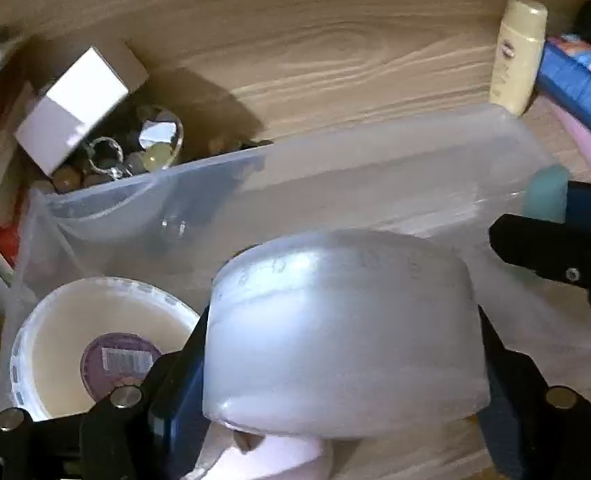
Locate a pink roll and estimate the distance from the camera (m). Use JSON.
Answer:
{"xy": [269, 472], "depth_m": 0.132}

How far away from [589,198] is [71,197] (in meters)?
0.225

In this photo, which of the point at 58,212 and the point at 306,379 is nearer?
the point at 306,379

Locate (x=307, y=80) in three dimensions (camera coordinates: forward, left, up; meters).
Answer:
(0.302, -0.007, 0.119)

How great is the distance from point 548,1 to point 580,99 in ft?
0.379

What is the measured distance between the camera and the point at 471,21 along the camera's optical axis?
29.3 centimetres

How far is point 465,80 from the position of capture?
33.3 cm

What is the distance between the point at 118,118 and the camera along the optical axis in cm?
23.6

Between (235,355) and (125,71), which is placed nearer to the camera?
(235,355)

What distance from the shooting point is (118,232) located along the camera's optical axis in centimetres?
21.5

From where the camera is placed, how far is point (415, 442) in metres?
0.166

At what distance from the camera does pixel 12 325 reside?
13.8cm

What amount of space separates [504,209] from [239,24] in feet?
0.681

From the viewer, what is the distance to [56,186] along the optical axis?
214 millimetres

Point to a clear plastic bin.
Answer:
(380,167)

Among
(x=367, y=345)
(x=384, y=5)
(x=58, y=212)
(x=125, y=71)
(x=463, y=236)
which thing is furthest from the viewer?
(x=384, y=5)

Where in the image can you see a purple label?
(101, 345)

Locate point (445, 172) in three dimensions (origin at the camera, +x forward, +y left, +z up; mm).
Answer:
(239, -89, 39)

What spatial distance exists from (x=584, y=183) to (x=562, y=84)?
0.193 m

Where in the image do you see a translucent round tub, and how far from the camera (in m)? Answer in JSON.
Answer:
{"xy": [345, 333], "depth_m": 0.072}

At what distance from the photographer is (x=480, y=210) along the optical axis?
243 millimetres
